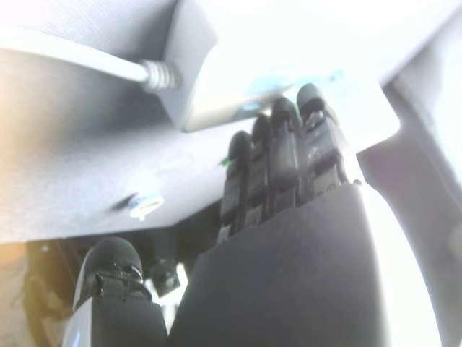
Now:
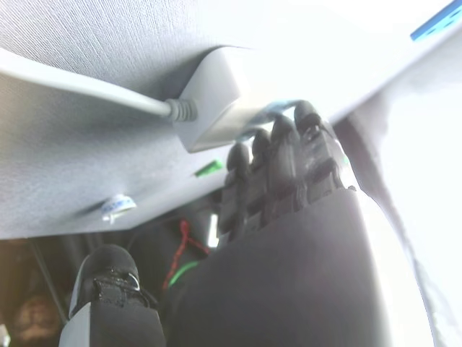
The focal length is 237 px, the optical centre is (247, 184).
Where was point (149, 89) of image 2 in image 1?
[125, 50]
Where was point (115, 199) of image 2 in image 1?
[140, 193]
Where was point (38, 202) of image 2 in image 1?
[58, 200]
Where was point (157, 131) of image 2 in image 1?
[158, 110]
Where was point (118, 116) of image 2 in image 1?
[100, 91]
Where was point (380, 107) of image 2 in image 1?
[431, 64]
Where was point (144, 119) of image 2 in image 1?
[134, 94]
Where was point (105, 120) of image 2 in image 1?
[87, 97]
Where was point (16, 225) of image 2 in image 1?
[47, 225]
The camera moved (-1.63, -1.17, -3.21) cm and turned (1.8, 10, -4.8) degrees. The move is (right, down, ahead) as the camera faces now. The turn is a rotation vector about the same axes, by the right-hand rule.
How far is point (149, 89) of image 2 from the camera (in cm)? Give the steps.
Same point in image 1: (125, 50)
Lens distortion: small
Without the rotation = (125, 50) rotated by (-1.8, -10, 4.8) degrees = (83, 33)
Parallax in x = 83 - 149 = -66 px
Pixels from centre = 83 - 247 = -164 px
Depth = (focal length * move right - pixels from centre * move ahead) / parallax = (237 * (-1.63) - (-164) * (-3.21)) / (-66) = (-386.31 - 526.44) / (-66) = -912.75 / (-66) = 13.8 cm
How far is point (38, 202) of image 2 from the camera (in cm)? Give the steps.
Same point in image 1: (58, 200)
Lens distortion: small
Without the rotation = (58, 200) rotated by (-1.8, -10, 4.8) degrees = (-23, 190)
Parallax in x = -23 - 38 = -61 px
Pixels from centre = -23 - 247 = -270 px
Depth = (focal length * move right - pixels from centre * move ahead) / parallax = (237 * (-1.63) - (-270) * (-3.21)) / (-61) = (-386.31 - 866.7) / (-61) = -1253.01 / (-61) = 20.5 cm
